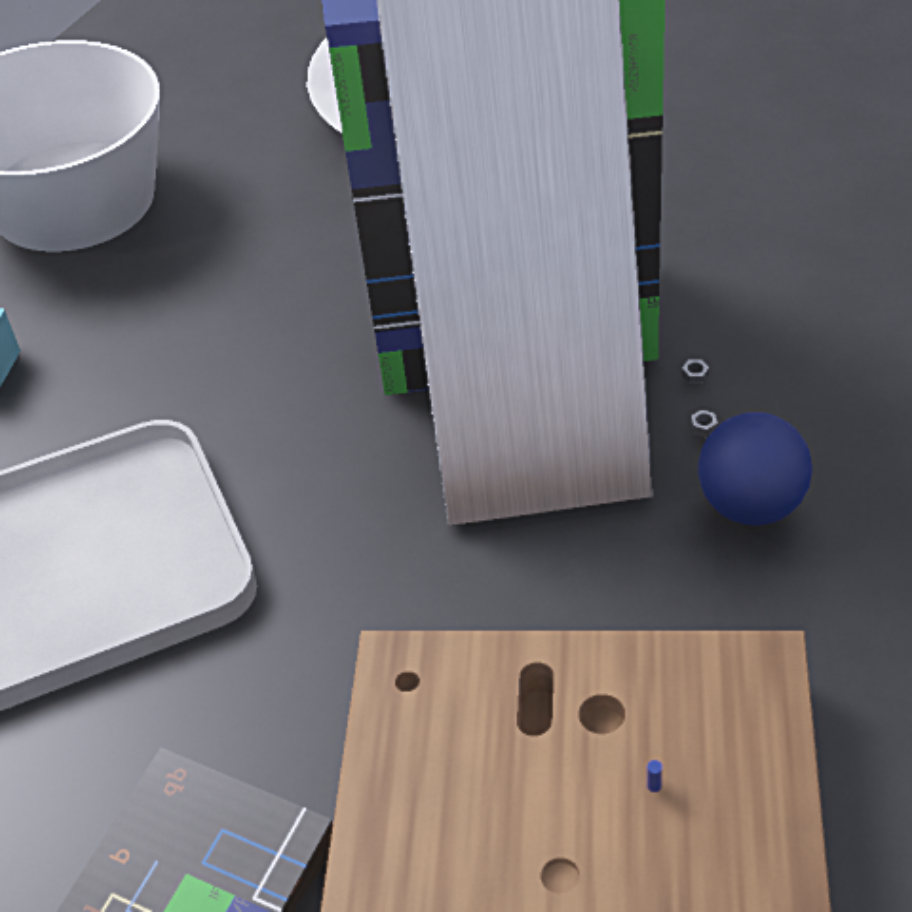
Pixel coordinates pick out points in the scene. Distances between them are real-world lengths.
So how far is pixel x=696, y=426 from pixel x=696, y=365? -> 3.7 cm
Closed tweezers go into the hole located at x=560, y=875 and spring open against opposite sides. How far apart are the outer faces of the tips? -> 1.2 cm
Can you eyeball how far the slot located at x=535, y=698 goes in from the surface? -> 1.7 cm
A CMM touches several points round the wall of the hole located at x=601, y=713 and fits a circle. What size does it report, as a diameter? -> 1.5 cm
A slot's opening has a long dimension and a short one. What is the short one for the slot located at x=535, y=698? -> 1.1 cm
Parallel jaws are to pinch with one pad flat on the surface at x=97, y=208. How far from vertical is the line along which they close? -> 75°
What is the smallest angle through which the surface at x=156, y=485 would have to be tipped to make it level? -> 0°
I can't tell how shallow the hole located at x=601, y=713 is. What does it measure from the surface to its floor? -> 0.8 cm
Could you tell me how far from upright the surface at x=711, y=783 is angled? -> 90°
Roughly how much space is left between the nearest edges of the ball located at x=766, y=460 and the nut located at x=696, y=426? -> 2.2 cm
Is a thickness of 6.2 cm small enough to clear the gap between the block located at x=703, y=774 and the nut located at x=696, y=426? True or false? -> True
